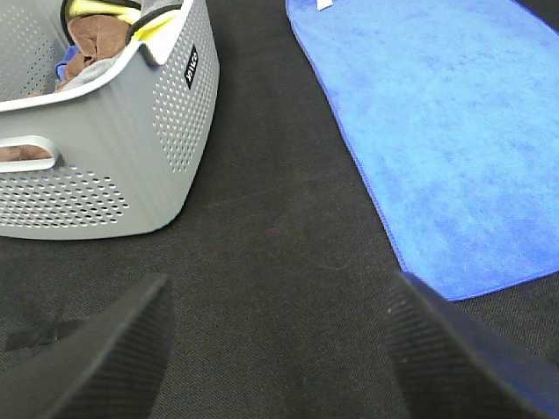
The spot at <167, 139> and the spot at <68, 407> differ in depth, and the closer of them is the spot at <68, 407>.
Between the spot at <315, 61> and the spot at <182, 108>, the lens is nearest to the spot at <182, 108>.
In camera coordinates, the spot at <333, 357> has a depth of 363 mm.
The spot at <134, 153> has a depth from the camera of 375 mm.
